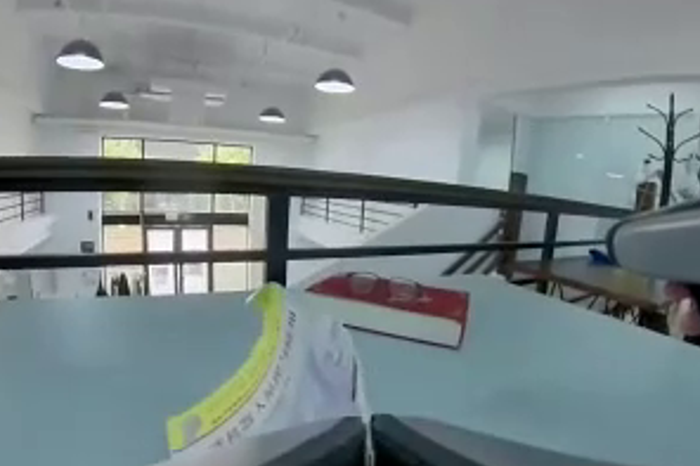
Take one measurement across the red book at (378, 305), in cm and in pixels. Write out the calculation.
True size: about 25.9 cm
Opposite edges: (314, 295), (466, 320)
Size in pixels = sqrt((466 - 314)^2 + (320 - 295)^2) = 154 px
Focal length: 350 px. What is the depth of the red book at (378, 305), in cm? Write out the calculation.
Distance = focal length * true size / size in pixels = 350 * 25.9 / 154 = 58.9 cm
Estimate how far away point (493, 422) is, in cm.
36.2
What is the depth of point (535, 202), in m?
1.534
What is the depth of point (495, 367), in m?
0.492
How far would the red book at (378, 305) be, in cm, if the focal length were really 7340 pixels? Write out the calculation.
Distance = focal length * true size / size in pixels = 7340 * 25.9 / 154 = 1234.5 cm
